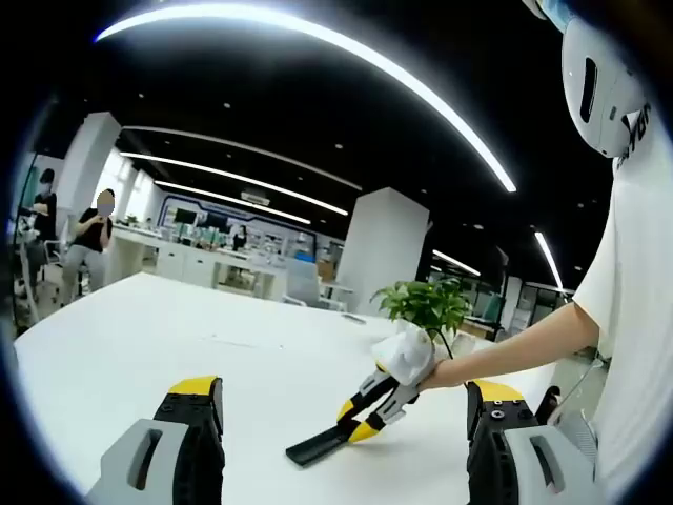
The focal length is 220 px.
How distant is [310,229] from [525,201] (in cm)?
377.9

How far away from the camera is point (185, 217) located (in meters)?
3.10

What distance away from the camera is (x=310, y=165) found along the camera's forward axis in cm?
266.7

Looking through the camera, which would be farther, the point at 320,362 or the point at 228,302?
the point at 228,302

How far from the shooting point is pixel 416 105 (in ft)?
4.51

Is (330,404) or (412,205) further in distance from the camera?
(412,205)

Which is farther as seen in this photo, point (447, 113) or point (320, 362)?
point (447, 113)

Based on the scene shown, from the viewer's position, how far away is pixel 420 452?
0.27 meters

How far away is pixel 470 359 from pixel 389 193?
8.607 feet

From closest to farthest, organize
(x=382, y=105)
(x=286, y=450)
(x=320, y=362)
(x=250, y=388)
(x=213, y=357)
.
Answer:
(x=286, y=450), (x=250, y=388), (x=213, y=357), (x=320, y=362), (x=382, y=105)

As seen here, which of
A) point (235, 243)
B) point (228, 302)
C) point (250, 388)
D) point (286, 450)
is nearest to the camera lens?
point (286, 450)

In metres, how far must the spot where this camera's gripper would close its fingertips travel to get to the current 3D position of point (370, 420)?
0.23

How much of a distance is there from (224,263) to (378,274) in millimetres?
1716

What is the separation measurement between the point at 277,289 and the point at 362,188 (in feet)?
6.08

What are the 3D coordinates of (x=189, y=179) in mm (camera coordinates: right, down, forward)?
(-3228, -1860, 3403)

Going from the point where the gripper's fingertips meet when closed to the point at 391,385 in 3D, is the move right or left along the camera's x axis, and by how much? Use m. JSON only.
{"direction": "right", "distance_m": 0.074}

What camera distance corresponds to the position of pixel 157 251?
1643 mm

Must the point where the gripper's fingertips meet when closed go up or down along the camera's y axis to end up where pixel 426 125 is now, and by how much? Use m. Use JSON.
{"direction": "up", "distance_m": 1.328}

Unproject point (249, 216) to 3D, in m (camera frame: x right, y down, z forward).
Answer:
(-1.949, -1.077, 4.014)

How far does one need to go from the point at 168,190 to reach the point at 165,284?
4282 mm

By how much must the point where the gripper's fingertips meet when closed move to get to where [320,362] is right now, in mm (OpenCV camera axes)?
(-74, 203, 451)

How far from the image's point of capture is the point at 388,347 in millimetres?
280

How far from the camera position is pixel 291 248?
430.9 cm

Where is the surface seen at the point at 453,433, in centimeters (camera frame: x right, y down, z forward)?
(21.7, 33.6, 32.7)

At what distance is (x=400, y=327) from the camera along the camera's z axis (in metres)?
0.80

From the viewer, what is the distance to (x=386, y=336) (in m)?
1.02

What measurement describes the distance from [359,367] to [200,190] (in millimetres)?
4558
